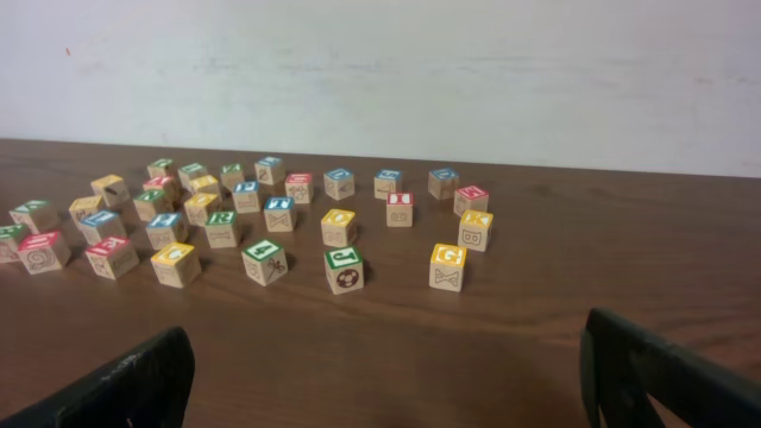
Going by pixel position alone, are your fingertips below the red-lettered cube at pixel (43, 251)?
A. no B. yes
B

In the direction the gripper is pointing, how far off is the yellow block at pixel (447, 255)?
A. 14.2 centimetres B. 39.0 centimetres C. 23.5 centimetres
C

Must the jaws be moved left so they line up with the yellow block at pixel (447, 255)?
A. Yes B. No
B

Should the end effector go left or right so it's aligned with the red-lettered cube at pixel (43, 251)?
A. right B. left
B

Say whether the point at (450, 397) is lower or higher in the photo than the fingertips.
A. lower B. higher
A

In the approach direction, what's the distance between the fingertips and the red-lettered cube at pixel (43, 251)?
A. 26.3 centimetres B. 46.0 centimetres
A

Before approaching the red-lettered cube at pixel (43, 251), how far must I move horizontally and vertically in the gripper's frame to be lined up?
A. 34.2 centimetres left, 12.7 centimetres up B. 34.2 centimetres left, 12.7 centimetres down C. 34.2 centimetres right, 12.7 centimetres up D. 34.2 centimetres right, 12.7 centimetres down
B

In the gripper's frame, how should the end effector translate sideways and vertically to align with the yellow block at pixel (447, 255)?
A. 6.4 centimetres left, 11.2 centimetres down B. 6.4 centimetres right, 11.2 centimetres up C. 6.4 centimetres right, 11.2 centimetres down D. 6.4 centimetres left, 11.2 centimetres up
C

